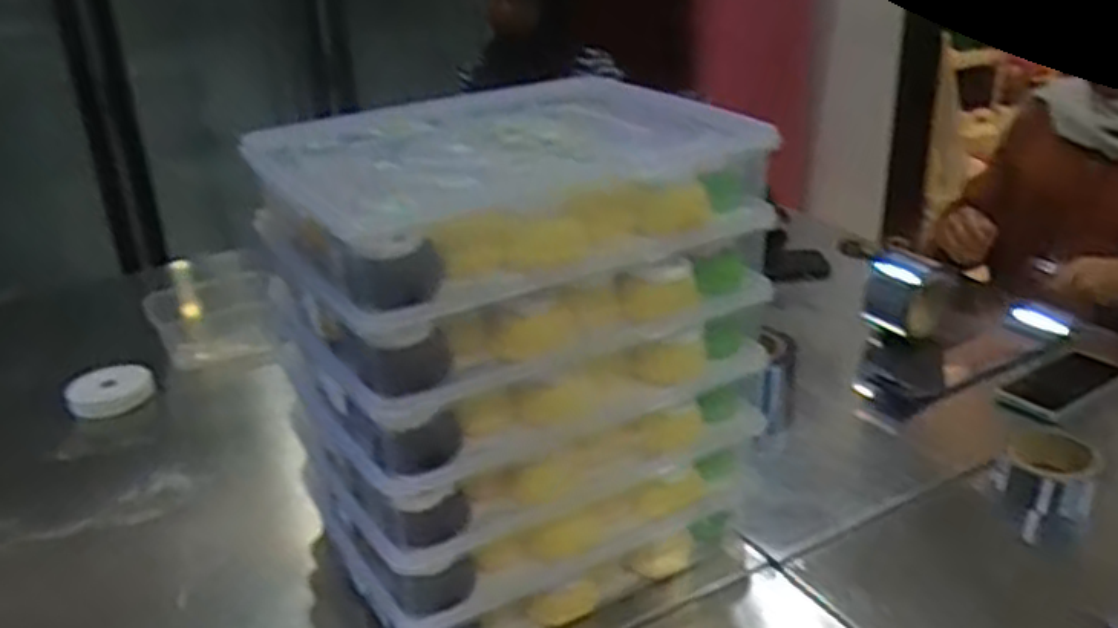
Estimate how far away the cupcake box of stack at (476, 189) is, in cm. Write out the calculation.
Opposite edges: (273, 210), (769, 123)
Physical size ≈ 42.8 cm
Apparent size = √((769 - 273)² + (210 - 123)²) = 504 px
Focal length ≈ 970 px
Distance from the camera = focal length × physical size / apparent size = 970 × 42.8 / 504 = 82.4 cm
